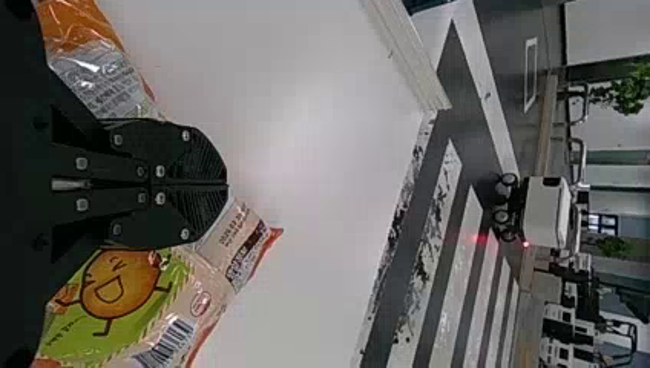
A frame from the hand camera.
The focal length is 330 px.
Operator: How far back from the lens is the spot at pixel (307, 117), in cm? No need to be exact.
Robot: around 36 cm
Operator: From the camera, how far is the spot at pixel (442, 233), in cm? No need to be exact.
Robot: around 271 cm
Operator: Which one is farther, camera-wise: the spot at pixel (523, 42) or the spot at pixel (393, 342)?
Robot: the spot at pixel (523, 42)
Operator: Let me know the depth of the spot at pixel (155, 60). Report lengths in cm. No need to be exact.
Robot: around 24 cm
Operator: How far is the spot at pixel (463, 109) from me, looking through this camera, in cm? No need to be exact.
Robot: around 303 cm
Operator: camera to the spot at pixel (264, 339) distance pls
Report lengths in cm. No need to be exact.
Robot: around 32 cm
